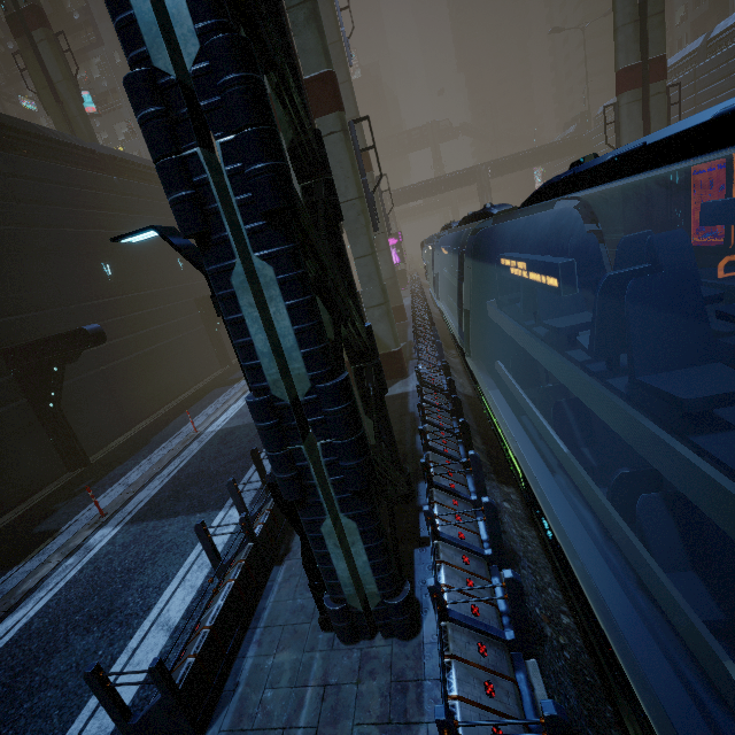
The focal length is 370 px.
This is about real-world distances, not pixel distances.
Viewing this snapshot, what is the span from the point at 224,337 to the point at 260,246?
25421 millimetres

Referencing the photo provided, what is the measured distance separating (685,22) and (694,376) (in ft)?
237

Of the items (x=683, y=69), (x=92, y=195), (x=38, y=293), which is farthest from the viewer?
(x=683, y=69)

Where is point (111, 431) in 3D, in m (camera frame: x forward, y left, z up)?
(16.31, 11.34, -2.83)

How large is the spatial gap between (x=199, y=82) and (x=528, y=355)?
6176 millimetres

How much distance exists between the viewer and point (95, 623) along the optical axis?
6500 mm

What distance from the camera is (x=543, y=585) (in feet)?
19.0

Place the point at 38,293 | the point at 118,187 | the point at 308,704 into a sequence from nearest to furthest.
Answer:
the point at 308,704
the point at 38,293
the point at 118,187

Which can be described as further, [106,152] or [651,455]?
[106,152]

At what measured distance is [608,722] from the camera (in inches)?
164

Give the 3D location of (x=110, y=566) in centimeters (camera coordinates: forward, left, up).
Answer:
(789, 551, -428)

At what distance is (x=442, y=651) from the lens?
3.65 m

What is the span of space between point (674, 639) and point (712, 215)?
418cm

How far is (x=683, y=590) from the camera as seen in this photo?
115 inches

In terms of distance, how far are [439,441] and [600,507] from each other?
5149 millimetres

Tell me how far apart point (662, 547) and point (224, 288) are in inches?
177

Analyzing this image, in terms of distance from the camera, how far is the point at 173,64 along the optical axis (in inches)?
120

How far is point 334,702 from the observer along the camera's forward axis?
437cm

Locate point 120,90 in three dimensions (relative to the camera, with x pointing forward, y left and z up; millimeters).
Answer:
(38594, 25990, 29126)

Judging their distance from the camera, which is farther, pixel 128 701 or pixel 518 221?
pixel 518 221

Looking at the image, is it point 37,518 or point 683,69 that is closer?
point 37,518

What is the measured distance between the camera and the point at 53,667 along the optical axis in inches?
230

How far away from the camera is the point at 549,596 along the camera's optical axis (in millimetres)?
5617
